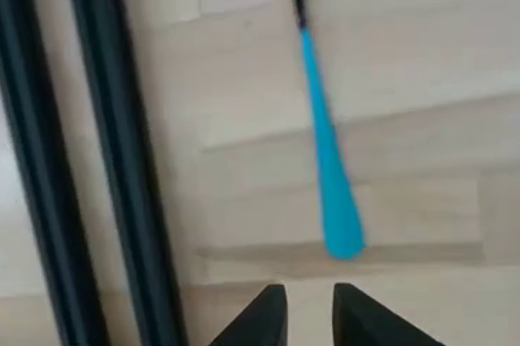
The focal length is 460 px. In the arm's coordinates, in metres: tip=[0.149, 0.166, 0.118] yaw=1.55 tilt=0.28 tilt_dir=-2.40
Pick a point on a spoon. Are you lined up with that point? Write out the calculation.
Spoon: at (325, 151)
Spot straight below the gripper: (332, 227)
Offset right in the picture ~ -0.004 m
Offset up in the picture ~ 0.038 m
Picture right, in the arm's axes = (cos(yaw), sin(yaw)) = (cos(1.55), sin(1.55)) = (0.021, 1.000)
Picture up, in the arm's axes = (-sin(yaw), cos(yaw)) = (-1.000, 0.021)
Move = offset right * picture right + offset up * picture up = -0.004 * (0.021, 1.000) + 0.038 * (-1.000, 0.021) = (-0.038, -0.003) m
New position = tip + move = (0.149, 0.166) + (-0.038, -0.003) = (0.111, 0.163) m
Length of the move = sqrt((-0.038)**2 + (-0.003)**2) = 0.038 m
Lined up (within 0.02 m)? 0.038 >= 0.02, so no
